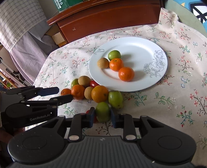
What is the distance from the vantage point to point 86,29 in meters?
0.34

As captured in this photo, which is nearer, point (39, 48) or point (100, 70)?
point (100, 70)

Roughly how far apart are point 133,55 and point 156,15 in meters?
0.24

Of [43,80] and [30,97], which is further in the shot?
[43,80]

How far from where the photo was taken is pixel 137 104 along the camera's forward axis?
0.17 m

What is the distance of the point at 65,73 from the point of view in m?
0.29

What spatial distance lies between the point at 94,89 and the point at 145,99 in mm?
99

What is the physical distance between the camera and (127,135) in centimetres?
6.0

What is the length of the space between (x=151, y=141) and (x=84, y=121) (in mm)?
68

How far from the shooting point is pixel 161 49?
0.21 meters

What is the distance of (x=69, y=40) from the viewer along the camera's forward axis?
39.0cm

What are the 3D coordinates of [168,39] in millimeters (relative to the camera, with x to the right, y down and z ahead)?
(226, -160, 240)

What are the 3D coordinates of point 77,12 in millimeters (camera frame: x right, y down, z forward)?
(-92, -276, 266)

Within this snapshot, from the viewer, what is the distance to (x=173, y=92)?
15.1 centimetres

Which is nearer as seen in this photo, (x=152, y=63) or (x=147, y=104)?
(x=147, y=104)

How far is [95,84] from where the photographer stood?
20.9 cm

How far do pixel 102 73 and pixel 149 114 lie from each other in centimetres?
13.5
